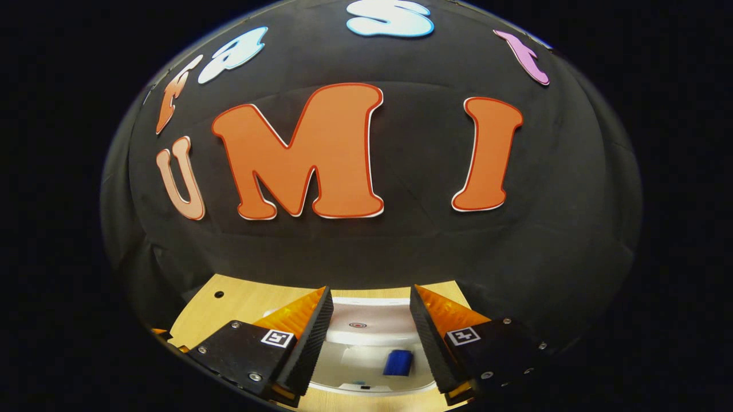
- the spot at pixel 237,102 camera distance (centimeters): 24
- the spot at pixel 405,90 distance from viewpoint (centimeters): 26
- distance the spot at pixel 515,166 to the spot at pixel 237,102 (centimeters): 64
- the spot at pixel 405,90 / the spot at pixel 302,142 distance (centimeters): 22
